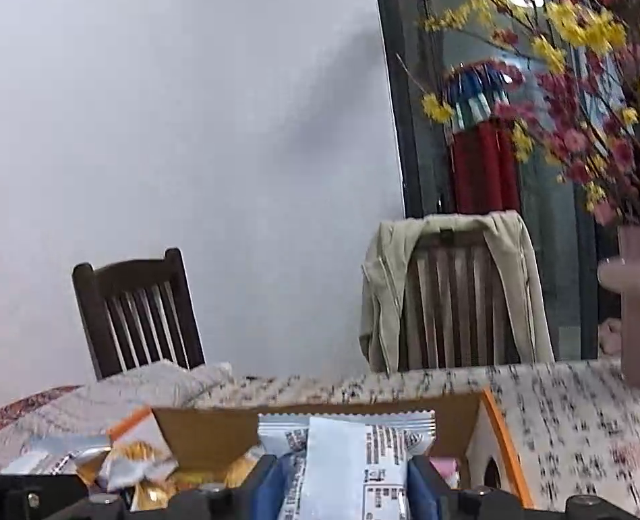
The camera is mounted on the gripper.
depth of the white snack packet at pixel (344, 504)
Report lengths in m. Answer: In camera coordinates, the white snack packet at pixel (344, 504) has a depth of 0.11 m.
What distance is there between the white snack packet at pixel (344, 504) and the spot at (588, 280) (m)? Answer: Measured point to point, the white snack packet at pixel (344, 504) and the spot at (588, 280) are 2.08 m apart.
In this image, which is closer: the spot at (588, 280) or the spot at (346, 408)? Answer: Measured from the camera, the closer of the spot at (588, 280) and the spot at (346, 408) is the spot at (346, 408).
